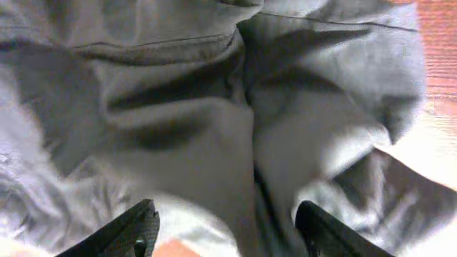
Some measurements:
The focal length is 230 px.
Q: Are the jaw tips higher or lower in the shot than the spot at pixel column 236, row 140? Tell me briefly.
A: The jaw tips are lower in the shot.
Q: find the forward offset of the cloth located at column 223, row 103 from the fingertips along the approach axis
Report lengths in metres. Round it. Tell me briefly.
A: Looks like 0.09 metres.
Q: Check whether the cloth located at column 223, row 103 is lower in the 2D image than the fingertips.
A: No.
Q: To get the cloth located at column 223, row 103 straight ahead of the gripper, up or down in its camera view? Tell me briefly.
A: Shift up.
